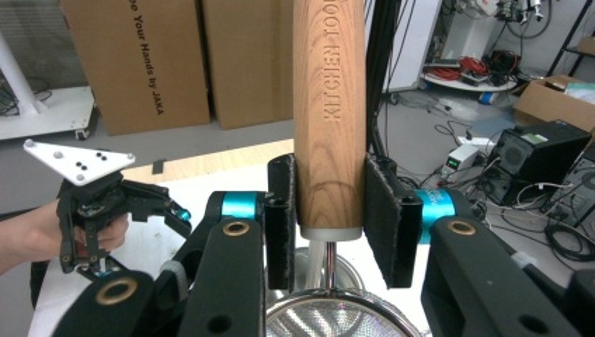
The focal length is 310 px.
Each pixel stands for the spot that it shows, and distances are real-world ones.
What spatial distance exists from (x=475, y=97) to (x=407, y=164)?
1.362m

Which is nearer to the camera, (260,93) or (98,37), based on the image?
(98,37)

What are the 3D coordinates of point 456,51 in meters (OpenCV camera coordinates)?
(1.390, -1.017, 2.639)

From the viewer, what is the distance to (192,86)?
188.5 cm

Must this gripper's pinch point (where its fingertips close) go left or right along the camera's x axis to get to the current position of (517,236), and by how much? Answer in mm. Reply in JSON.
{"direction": "right", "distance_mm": 999}

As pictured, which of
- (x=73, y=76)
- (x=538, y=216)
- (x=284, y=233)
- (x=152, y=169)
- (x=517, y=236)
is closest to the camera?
(x=284, y=233)

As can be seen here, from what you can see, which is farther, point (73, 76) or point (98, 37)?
point (73, 76)

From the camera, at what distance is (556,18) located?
2.549 meters

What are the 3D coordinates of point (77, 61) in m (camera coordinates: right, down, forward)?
(-1.699, -0.830, 2.346)

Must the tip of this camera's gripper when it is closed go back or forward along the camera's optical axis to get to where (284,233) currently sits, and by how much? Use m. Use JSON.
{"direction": "back", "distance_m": 0.036}

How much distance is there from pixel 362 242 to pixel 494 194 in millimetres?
1381

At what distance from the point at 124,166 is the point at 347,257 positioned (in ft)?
1.062

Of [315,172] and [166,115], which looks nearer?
[315,172]

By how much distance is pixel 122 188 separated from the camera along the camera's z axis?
35.0cm

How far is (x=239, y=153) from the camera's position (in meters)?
0.694

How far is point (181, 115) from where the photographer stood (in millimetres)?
1962

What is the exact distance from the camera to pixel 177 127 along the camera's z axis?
199.9cm

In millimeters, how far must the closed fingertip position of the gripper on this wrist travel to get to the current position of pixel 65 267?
295

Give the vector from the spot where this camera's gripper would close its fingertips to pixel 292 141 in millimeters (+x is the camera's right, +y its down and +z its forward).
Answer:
(-20, -73, 637)

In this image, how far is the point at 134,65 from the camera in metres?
1.686

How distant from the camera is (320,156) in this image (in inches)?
3.81

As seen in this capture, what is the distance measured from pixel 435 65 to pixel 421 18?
54.1 centimetres

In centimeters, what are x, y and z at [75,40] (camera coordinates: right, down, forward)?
(-111.5, -64.3, 151.9)

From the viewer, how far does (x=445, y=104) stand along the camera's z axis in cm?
250.6

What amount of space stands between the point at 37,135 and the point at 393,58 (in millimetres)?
2430

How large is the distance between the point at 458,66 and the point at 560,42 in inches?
34.67

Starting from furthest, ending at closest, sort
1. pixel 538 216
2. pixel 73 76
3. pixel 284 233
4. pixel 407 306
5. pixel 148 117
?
1. pixel 73 76
2. pixel 148 117
3. pixel 538 216
4. pixel 407 306
5. pixel 284 233
